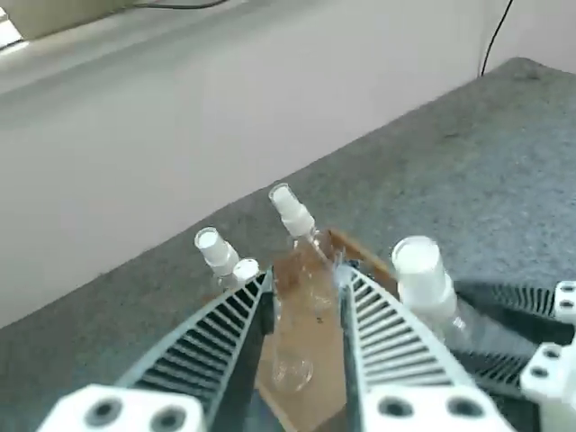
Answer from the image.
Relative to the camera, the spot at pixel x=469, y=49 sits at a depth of 64.9 cm.
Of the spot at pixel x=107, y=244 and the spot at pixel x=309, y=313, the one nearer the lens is the spot at pixel x=309, y=313.
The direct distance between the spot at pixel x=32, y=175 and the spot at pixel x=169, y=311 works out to 19.8 cm.
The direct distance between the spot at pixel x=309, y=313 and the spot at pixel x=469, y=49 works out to 51.3 cm.
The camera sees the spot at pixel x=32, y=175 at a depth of 41.7 cm.
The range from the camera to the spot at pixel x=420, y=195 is 48.5 cm.
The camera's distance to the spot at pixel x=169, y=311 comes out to 44.3 cm.
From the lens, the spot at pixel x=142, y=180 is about 47.8 cm away.
